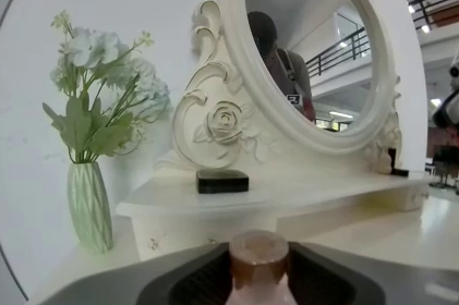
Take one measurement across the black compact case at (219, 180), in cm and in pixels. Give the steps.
Real size ≈ 6.5 cm
Edge pixels: (196, 180), (249, 180)
Size in pixels = 249 - 196 = 53 px
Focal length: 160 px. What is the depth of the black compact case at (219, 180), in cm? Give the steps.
Distance = focal length * real size / size in pixels = 160 * 6.5 / 53 = 19.6 cm
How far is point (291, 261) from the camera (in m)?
0.085
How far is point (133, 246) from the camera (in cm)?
20.2
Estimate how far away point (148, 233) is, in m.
0.146
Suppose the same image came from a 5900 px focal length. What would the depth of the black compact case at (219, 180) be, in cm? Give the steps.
Distance = focal length * real size / size in pixels = 5900 * 6.5 / 53 = 723.6 cm
